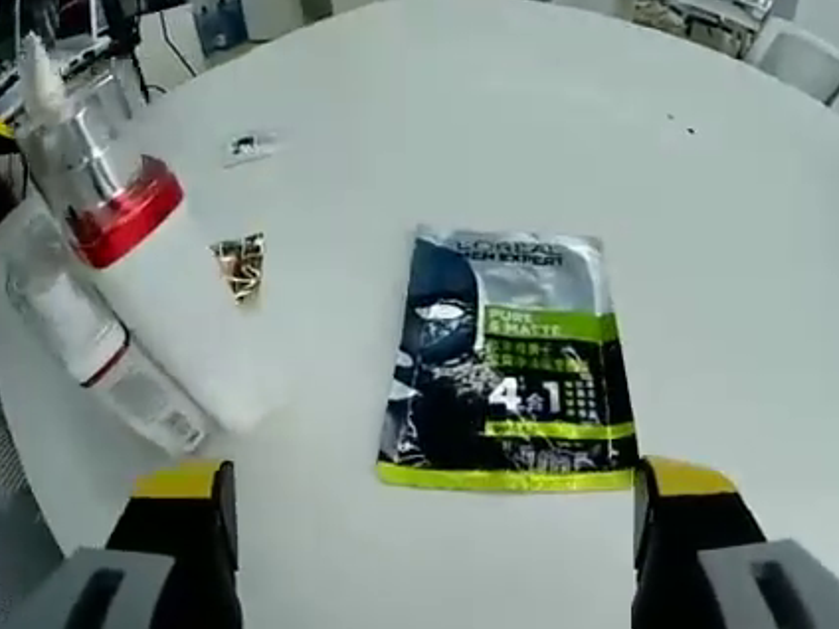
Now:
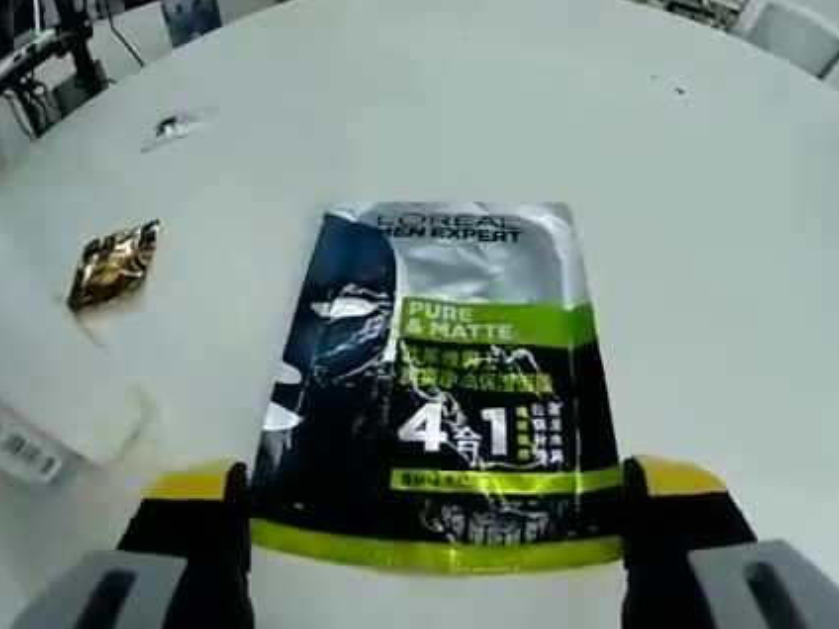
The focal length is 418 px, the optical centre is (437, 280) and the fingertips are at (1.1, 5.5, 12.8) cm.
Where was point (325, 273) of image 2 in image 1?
[422, 286]
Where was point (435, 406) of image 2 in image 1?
[512, 380]
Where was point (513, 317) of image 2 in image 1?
[561, 320]
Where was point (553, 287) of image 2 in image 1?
[587, 300]
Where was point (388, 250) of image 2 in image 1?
[469, 269]
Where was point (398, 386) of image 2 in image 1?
[486, 367]
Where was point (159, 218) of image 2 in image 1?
[262, 232]
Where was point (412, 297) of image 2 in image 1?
[490, 305]
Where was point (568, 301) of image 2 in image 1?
[598, 310]
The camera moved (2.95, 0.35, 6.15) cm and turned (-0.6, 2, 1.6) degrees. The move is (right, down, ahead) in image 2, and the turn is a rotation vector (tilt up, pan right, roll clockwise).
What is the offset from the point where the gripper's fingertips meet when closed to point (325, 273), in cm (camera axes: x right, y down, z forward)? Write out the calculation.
In image 1: (422, 286)
Lens distortion: small
Corrected for the turn = (422, 286) rotated by (0.6, -2, -1.6) degrees = (407, 282)
Disparity in x = 407 - 325 = 82 px
Pixels from centre = 407 - 437 = -30 px
Depth = (focal length * move right - pixels from centre * move ahead) / disparity = (418 * 2.95 - (-30) * 6.15) / 82 = (1233.1 - (-184.5)) / 82 = 1417.6 / 82 = 17.3 cm
Right of the camera = (x - centre x) * depth / focal length = (325 - 437) * 17.3 / 418 = -4.6 cm
Down from the camera = (y - centre y) * depth / focal length = (273 - 280) * 17.3 / 418 = -0.3 cm
From the fingertips = (right, down, depth) - fingertips = (-4.6, -0.3, 17.3) - (1.1, 5.5, 12.8) = (-5.7, -5.8, 4.5) cm
If I closed now, would that point be between the fingertips? no
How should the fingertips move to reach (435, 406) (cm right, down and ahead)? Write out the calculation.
In image 1: (512, 380)
Lens distortion: small
Corrected for the turn = (512, 380) rotated by (0.6, -2, -1.6) degrees = (500, 373)
Disparity in x = 500 - 435 = 65 px
Pixels from centre = 500 - 437 = 63 px
Depth = (focal length * move right - pixels from centre * move ahead) / disparity = (418 * 2.95 - 63 * 6.15) / 65 = (1233.1 - 387.45) / 65 = 845.65 / 65 = 13.0 cm
Right of the camera ≈ -0.1 cm
Down from the camera ≈ 4.1 cm
From the fingertips = (right, down, depth) - fingertips = (-0.1, 4.1, 13.0) - (1.1, 5.5, 12.8) = (-1.2, -1.4, 0.2) cm
If I closed now, would that point be between the fingertips? maybe
